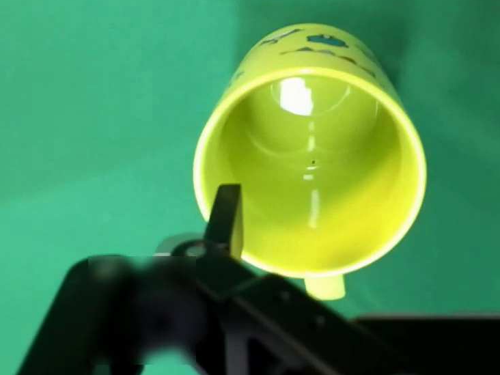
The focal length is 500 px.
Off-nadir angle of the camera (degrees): 29
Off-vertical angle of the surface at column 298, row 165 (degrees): 12
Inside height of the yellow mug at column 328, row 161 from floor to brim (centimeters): 10
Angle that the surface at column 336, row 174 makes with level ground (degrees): 85
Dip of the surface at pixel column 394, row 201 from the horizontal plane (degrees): 87
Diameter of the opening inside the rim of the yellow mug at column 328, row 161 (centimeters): 8
